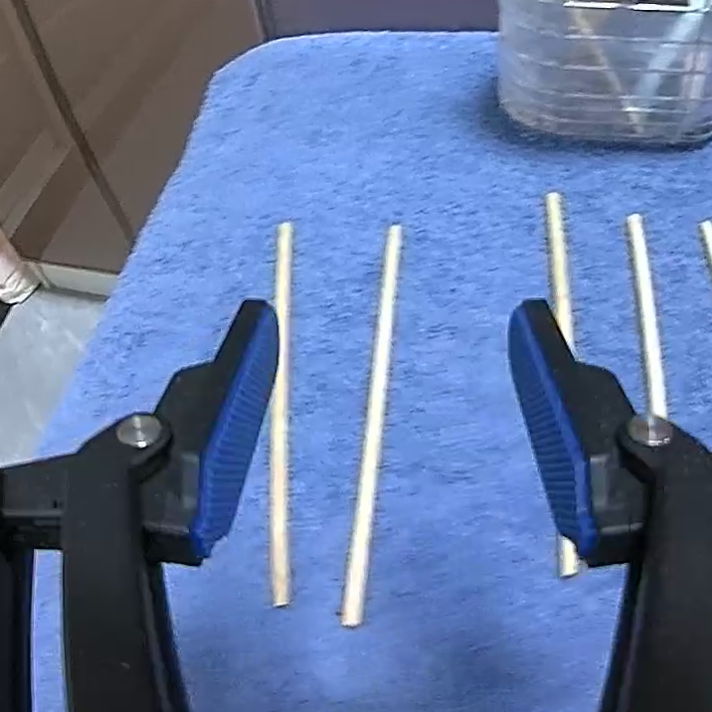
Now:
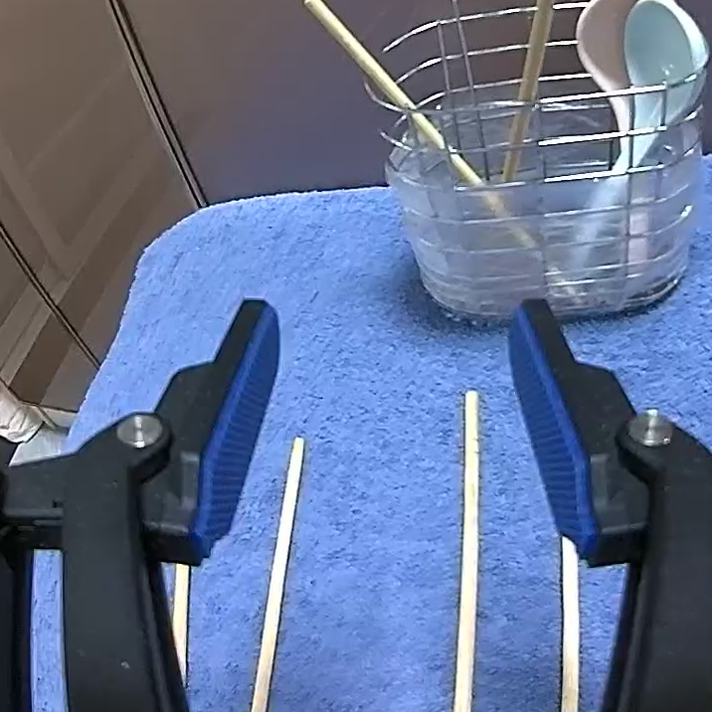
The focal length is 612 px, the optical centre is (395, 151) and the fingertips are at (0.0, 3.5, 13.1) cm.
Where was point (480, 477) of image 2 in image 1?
[566, 262]
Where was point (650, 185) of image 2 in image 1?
out of view
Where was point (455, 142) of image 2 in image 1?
out of view
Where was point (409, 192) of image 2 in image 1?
[520, 6]
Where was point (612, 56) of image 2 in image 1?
out of view
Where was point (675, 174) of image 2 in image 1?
out of view
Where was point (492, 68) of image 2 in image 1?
out of view
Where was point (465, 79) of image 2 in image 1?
out of view
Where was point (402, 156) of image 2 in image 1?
out of view
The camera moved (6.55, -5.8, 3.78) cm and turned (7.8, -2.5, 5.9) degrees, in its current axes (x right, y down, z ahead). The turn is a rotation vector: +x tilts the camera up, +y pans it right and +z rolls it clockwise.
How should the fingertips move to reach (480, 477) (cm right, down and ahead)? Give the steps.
Match in image 1: (566, 262)
Lens distortion: too large to triangulate
Depth ~ 23.7 cm
Right of the camera ~ 3.7 cm
Down from the camera ~ 14.1 cm
Offset = (right, down, depth) - fingertips = (3.7, 14.1, 23.7) - (0.0, 3.5, 13.1) = (3.7, 10.6, 10.6) cm
Between the fingers? no
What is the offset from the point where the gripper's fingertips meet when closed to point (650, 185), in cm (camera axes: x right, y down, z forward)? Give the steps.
Match in image 1: out of view, so can't triangulate
Depth ~ 24.4 cm
Right of the camera ~ 10.8 cm
Down from the camera ~ 1.4 cm
Offset = (right, down, depth) - fingertips = (10.8, 1.4, 24.4) - (0.0, 3.5, 13.1) = (10.8, -2.1, 11.3) cm
Between the fingers? no
